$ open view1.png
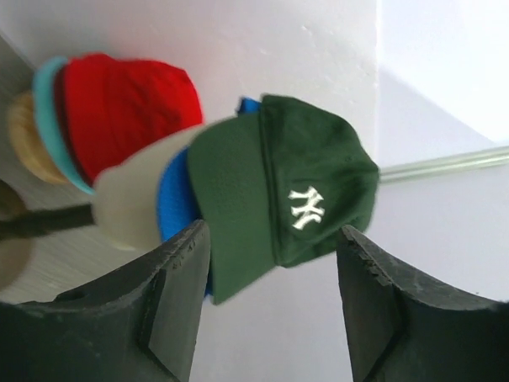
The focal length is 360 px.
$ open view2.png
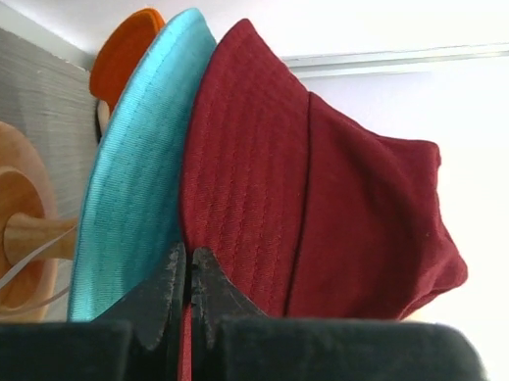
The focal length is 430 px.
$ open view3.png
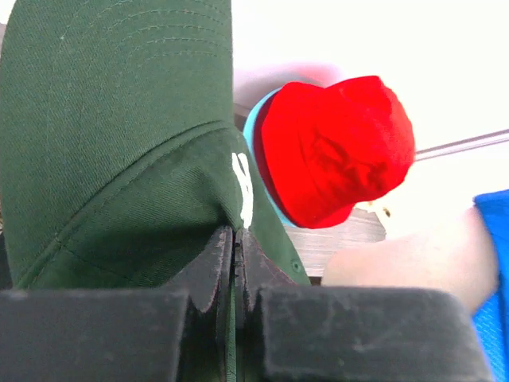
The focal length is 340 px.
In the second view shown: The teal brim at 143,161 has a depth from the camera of 14.2 cm.
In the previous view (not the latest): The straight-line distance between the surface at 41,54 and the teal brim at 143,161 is 28.9 cm.
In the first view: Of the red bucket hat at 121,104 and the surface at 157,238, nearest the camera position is the surface at 157,238.
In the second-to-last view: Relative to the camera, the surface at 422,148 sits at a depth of 18.1 cm.
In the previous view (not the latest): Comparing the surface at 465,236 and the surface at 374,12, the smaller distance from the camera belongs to the surface at 374,12.
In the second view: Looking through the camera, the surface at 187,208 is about 14.4 cm away.
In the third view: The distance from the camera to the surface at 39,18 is 10.5 cm.
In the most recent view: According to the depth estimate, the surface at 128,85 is 11.6 cm from the camera.
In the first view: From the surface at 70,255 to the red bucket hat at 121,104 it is 29.3 cm.
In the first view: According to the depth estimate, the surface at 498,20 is 59.9 cm from the camera.
